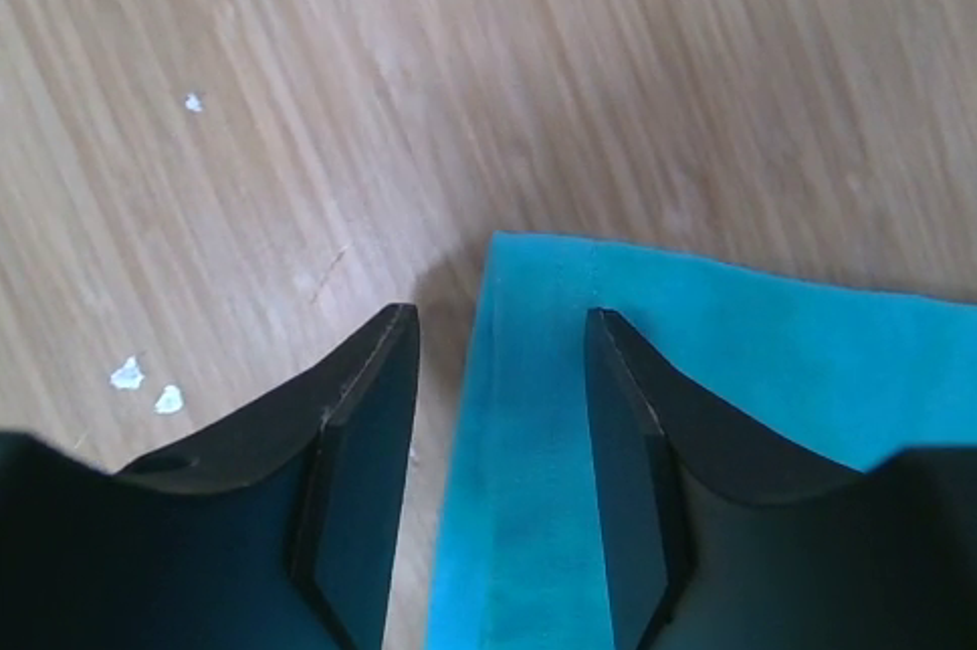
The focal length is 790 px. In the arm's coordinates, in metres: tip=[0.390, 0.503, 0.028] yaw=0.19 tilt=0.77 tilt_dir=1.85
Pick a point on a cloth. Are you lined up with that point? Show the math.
Cloth: pixel (860, 376)
Spot straight below the gripper: (498, 322)
Gap right in the picture ≈ 0.068 m
Gap up in the picture ≈ -0.009 m
Picture right, in the arm's axes = (cos(yaw), sin(yaw)) = (cos(0.19), sin(0.19)) = (0.982, 0.189)
Picture up, in the arm's axes = (-sin(yaw), cos(yaw)) = (-0.189, 0.982)
Move = gap right × picture right + gap up × picture up = 0.068 × (0.982, 0.189) + (-0.009) × (-0.189, 0.982) = (0.068, 0.004) m
Target = tip + move = (0.390, 0.503) + (0.068, 0.004) = (0.458, 0.507) m
Distance to move = √(0.068² + 0.004²) = 0.068 m
Lined up (within 0.02 m)? 0.068 ≥ 0.02, so no
